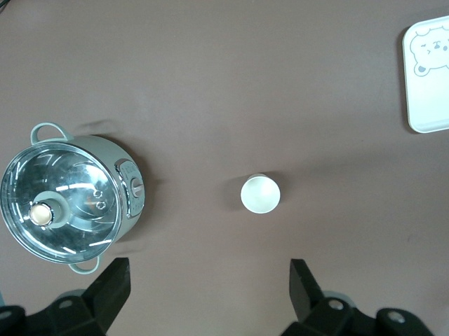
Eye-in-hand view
**Am I right that the cup is wider than 1.6 inches?
A: No
B: Yes**
B

**Looking at this photo, what's the depth of the cup?
A: 21.2 inches
B: 46.6 inches**
A

